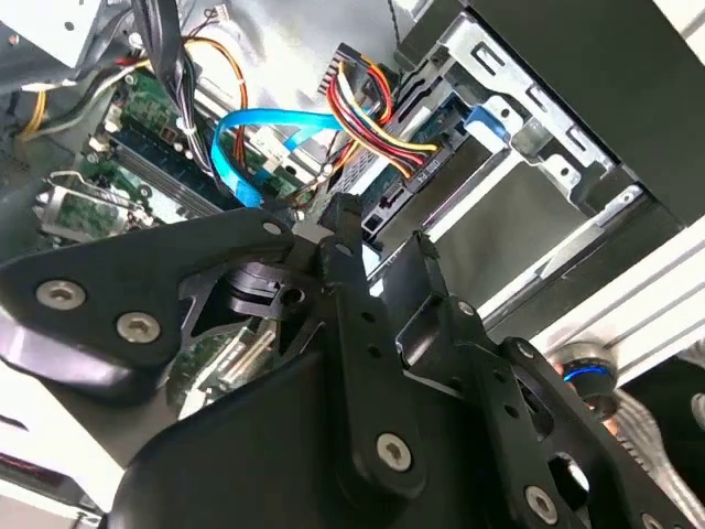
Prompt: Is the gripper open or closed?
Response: Closed, or nearly so

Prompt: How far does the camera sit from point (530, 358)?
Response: 115 millimeters

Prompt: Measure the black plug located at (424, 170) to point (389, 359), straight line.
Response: 110 millimeters

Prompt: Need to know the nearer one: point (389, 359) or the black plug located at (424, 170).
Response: Point (389, 359)

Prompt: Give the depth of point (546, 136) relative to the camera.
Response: 177 millimeters

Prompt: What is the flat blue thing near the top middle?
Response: a ribbon-like cable

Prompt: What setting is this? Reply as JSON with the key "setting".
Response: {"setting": "inside an open computer case"}

